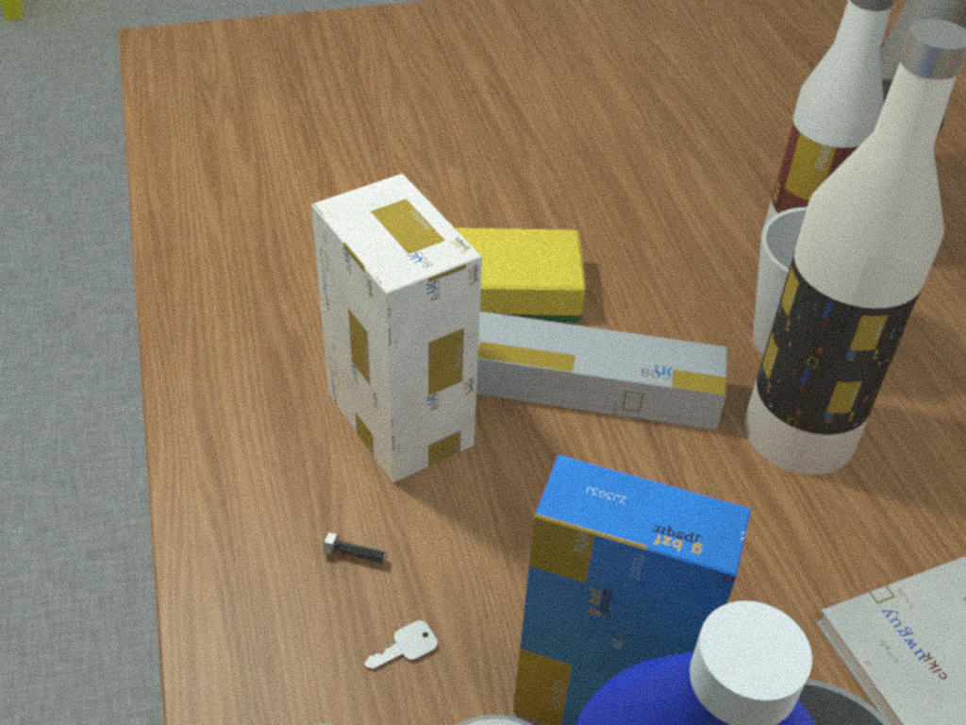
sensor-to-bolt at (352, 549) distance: 68.7cm
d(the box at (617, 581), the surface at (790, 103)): 70.0cm
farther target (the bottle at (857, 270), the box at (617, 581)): the bottle
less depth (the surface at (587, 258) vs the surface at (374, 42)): the surface at (587, 258)
